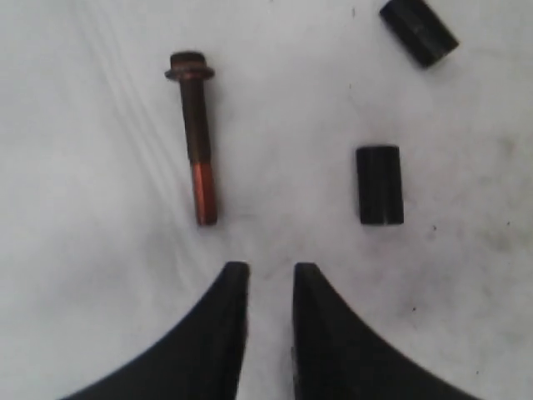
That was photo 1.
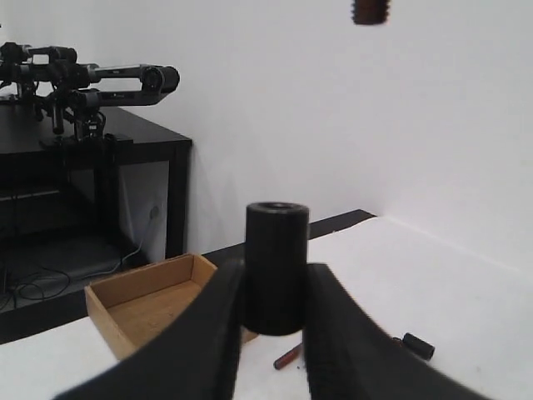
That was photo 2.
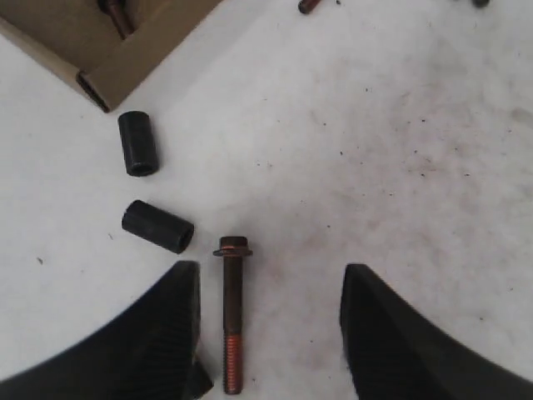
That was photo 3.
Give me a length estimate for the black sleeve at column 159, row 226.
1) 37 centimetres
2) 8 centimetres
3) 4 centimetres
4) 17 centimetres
3) 4 centimetres
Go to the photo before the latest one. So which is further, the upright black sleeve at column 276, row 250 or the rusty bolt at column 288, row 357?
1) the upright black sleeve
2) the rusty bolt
2) the rusty bolt
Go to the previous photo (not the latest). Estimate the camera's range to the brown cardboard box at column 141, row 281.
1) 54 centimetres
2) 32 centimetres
1) 54 centimetres
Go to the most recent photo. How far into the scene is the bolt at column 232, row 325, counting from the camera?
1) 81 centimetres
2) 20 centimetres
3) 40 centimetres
2) 20 centimetres
